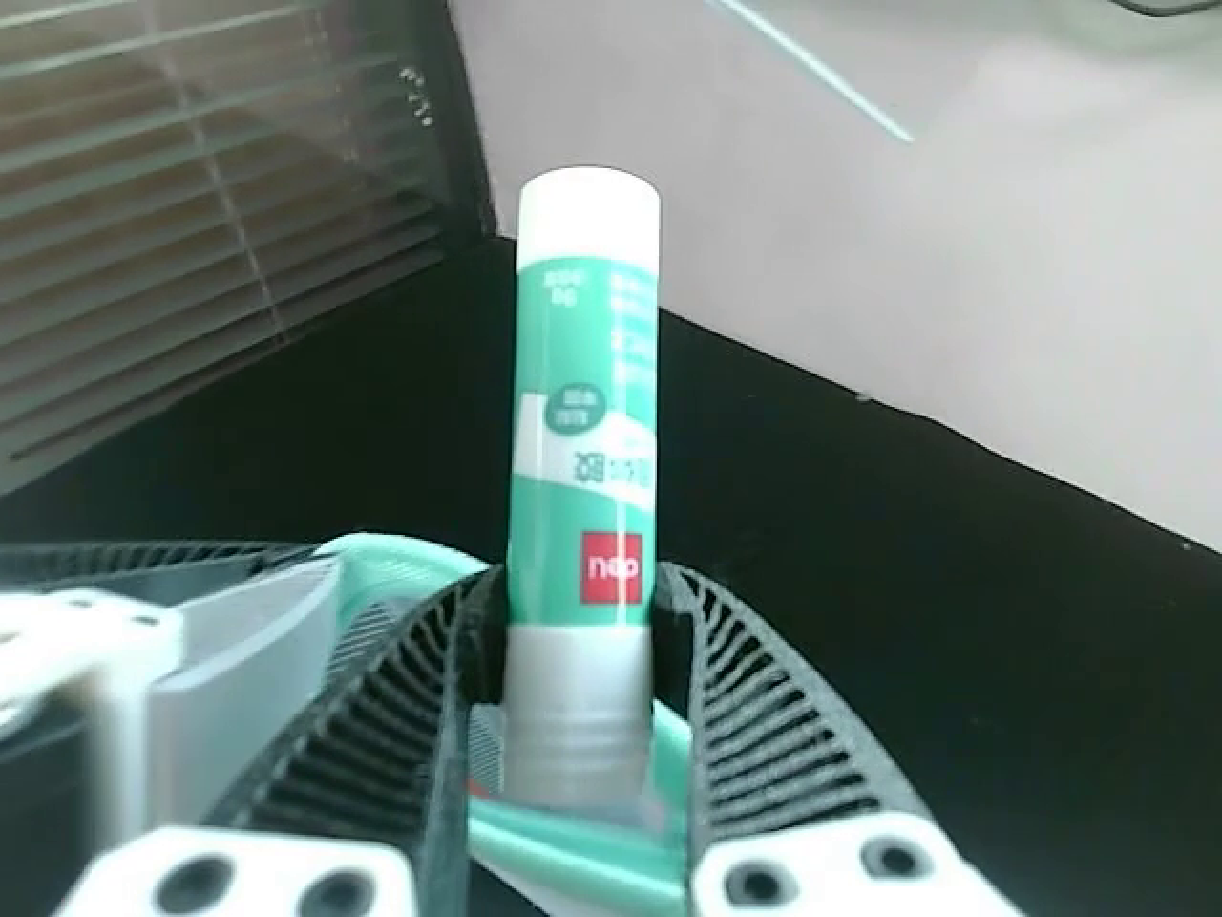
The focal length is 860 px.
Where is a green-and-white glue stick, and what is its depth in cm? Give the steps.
Position in the image: (579, 658)
Edge pixels: (576, 807), (587, 169)
Span in pixels = √((587 − 576)² + (807 − 169)²) = 638 px
Real span ≈ 9.7 cm
Depth = focal length × real span / span in pixels = 860 × 9.7 / 638 = 13.1 cm
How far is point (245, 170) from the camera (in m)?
0.564
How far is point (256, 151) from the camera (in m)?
0.564
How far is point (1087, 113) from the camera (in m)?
0.346
